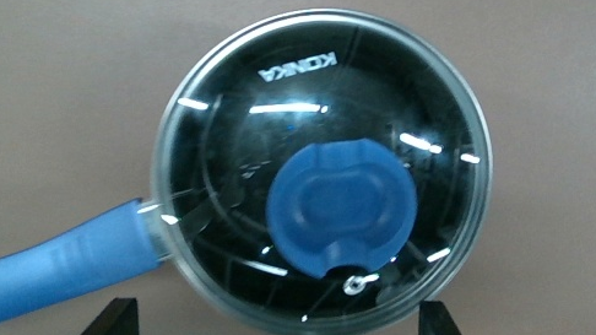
Question: Which half of the frame is the worse place to drop a tool that must not touch the handle, left or right?
a. right b. left
Answer: b

Question: If a marble started at the handle and rolled straight toward the right edge of the photo, would it cross the photo's centre line?
a. yes b. no
Answer: a

